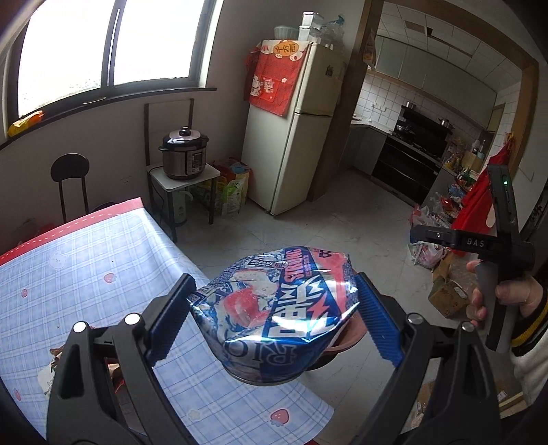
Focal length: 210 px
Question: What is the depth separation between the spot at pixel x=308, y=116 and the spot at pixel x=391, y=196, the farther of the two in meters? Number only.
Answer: 1.41

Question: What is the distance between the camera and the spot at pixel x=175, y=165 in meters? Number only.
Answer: 1.06

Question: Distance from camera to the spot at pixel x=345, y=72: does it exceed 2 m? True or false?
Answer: False

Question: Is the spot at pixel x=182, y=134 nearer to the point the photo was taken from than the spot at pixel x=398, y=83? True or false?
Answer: True

